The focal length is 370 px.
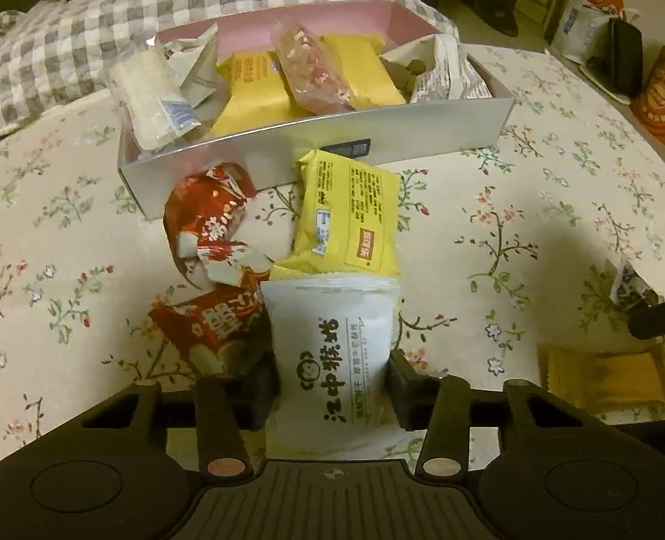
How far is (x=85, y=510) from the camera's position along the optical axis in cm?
4.0

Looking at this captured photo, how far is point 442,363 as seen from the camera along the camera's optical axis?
0.161 meters

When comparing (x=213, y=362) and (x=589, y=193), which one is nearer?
(x=213, y=362)

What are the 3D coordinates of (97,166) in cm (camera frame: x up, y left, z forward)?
(7.4, 16.8, 21.7)

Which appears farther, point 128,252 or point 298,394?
point 128,252

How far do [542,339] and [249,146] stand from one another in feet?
0.600

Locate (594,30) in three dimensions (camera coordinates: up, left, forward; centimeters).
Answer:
(97.2, -105.6, 95.8)

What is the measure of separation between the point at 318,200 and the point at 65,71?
0.294 m

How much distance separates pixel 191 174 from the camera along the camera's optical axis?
0.179m

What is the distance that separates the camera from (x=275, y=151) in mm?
188

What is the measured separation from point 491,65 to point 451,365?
33.8 centimetres

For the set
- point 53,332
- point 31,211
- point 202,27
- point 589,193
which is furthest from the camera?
point 202,27

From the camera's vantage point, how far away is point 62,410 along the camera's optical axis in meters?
0.136

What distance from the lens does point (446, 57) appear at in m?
0.197

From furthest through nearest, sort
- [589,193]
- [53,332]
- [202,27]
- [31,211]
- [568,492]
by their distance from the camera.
[202,27] > [589,193] > [31,211] > [53,332] > [568,492]

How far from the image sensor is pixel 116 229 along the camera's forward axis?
0.629 feet

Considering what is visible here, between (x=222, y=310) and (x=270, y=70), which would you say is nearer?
(x=222, y=310)

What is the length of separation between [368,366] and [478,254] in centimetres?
10.0

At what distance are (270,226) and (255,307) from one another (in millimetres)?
69

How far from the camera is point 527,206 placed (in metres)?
0.217

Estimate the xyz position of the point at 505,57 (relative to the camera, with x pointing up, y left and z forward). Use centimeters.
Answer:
(25.2, -20.4, 34.8)

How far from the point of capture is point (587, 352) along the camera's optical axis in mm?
164
